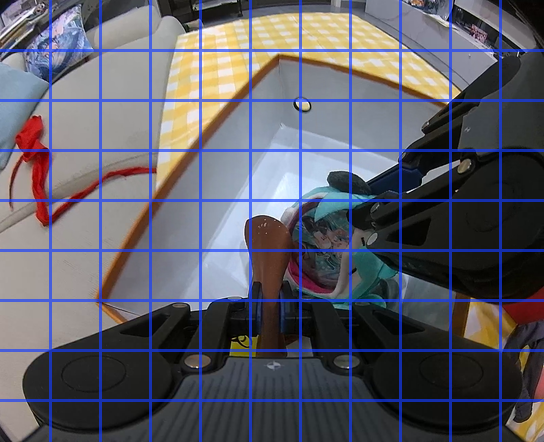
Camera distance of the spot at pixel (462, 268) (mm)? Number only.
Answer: 50
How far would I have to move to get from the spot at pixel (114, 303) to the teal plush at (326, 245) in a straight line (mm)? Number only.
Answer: 152
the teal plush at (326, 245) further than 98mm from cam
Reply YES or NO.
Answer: YES
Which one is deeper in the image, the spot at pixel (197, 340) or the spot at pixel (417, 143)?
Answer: spot at pixel (417, 143)
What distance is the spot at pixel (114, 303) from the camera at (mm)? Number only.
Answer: 134
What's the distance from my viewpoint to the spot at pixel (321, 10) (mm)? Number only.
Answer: 1621
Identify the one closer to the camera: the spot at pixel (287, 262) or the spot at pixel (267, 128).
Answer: spot at pixel (287, 262)
